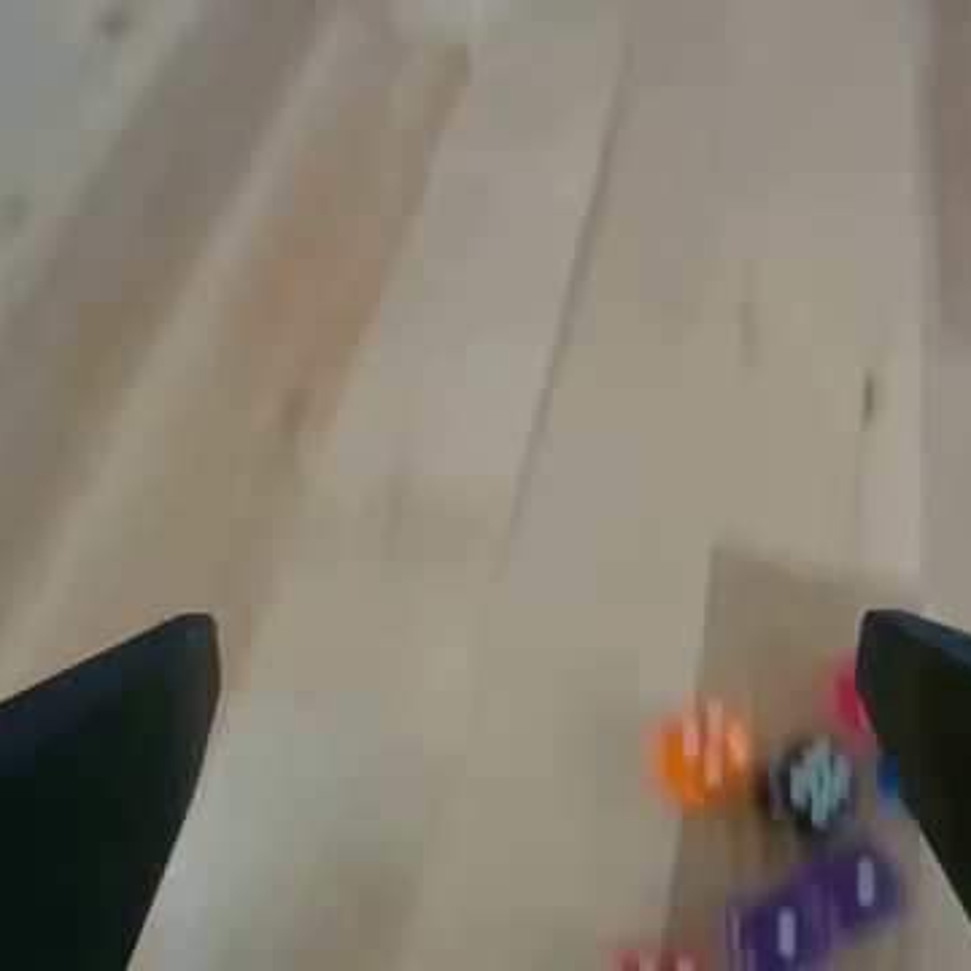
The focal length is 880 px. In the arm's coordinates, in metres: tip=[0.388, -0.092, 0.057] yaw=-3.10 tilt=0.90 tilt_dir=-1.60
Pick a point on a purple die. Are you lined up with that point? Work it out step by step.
Purple die: pixel (786, 931)
Going straight down, the gripper lands at: (498, 771)
Gap right in the picture ≈ 0.046 m
Gap up in the picture ≈ -0.028 m
Picture right, in the arm's axes = (cos(yaw), sin(yaw)) = (cos(-3.10), sin(-3.10)) = (-0.999, -0.042)
Picture up, in the arm's axes = (-sin(yaw), cos(yaw)) = (0.042, -0.999)
Move = gap right * picture right + gap up * picture up = 0.046 * (-0.999, -0.042) + (-0.028) * (0.042, -0.999) = (-0.047, 0.026) m
Target = tip + move = (0.388, -0.092) + (-0.047, 0.026) = (0.341, -0.066) m
Length of the move = sqrt((-0.047)^2 + 0.026^2) = 0.054 m
Lined up (within 0.02 m)? 0.054 >= 0.02, so no
